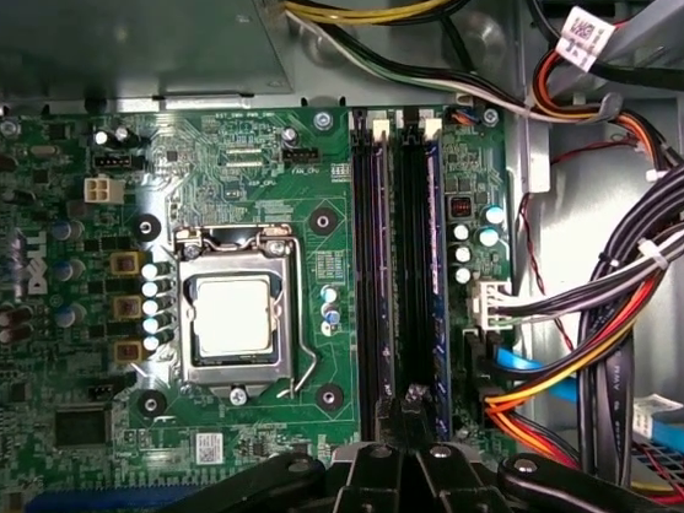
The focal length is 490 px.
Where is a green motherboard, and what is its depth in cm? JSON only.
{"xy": [130, 227], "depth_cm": 20.6}
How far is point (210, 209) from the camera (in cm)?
20.7
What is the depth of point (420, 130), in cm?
20.4
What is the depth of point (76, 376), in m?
0.204
